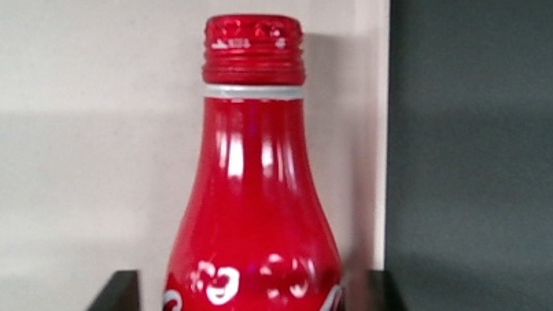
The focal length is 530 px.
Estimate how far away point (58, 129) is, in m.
0.179
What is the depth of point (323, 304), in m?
0.136
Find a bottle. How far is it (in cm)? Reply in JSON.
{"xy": [253, 297], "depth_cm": 12.9}
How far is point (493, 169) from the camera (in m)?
0.176
